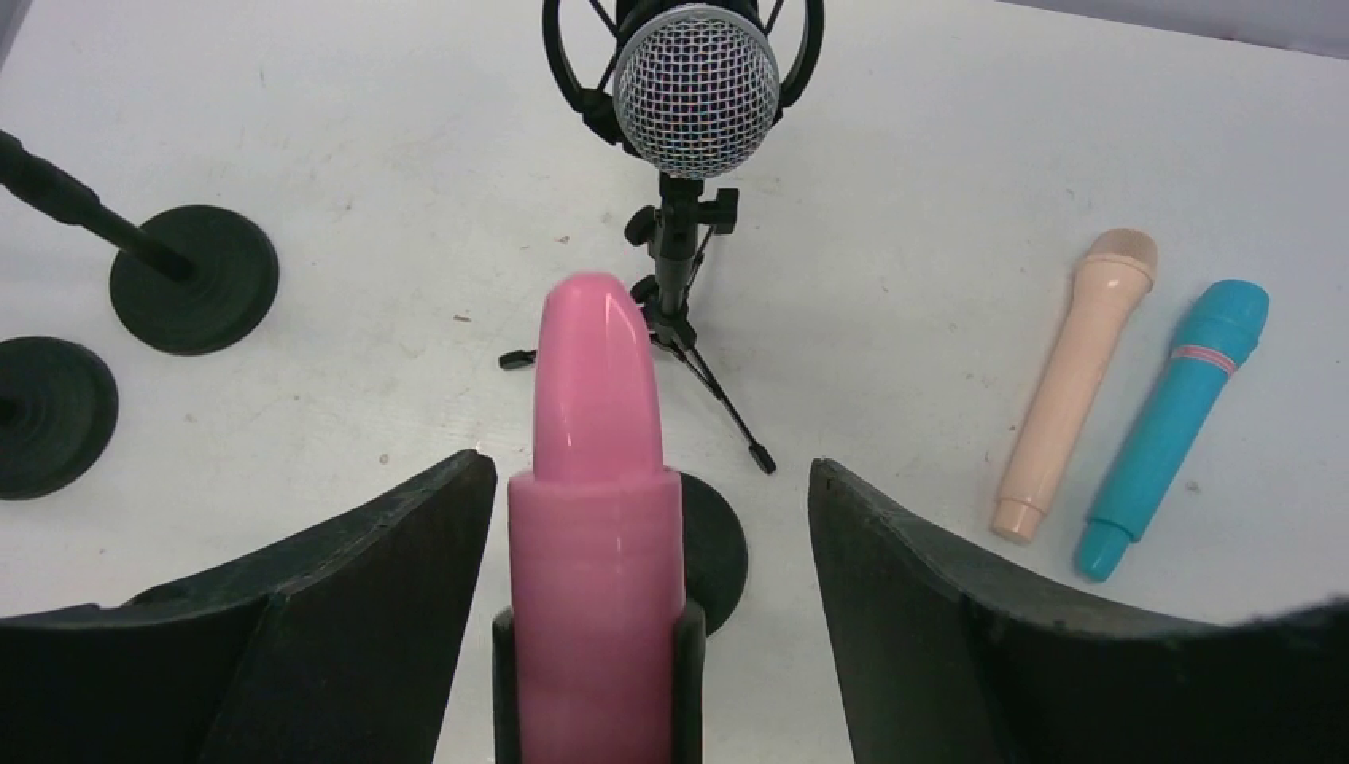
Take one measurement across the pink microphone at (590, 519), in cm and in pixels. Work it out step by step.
Actual size ≈ 3.0 cm
Endpoints: (510, 522), (682, 516)
Size in the image = √((682 - 510)² + (522 - 516)²) = 172 px
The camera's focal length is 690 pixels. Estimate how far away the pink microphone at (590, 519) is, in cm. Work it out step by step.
Depth = focal length × actual size / size in the image = 690 × 3.0 / 172 = 12.0 cm
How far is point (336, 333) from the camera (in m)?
0.48
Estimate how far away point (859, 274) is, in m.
0.51
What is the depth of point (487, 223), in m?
0.51
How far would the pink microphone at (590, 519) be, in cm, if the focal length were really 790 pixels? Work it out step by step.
Depth = focal length × actual size / size in the image = 790 × 3.0 / 172 = 13.8 cm
